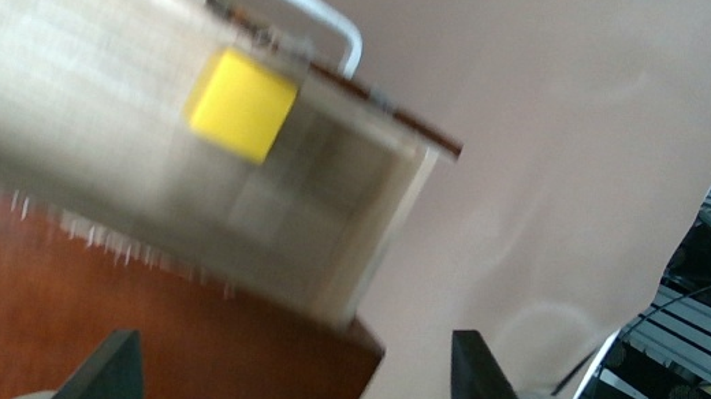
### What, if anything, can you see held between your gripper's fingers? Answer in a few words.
Nothing visible

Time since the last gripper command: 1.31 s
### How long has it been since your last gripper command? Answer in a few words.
1.31 s

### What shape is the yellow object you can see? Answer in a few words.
A rectangular block

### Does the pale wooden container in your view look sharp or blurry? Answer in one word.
Blurry

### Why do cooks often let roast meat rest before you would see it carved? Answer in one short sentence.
Resting helps the meat keep more of its juices when it is cut.

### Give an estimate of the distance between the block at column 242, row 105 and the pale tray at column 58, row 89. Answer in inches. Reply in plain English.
The block at column 242, row 105 and the pale tray at column 58, row 89 are 5.0 inches apart.

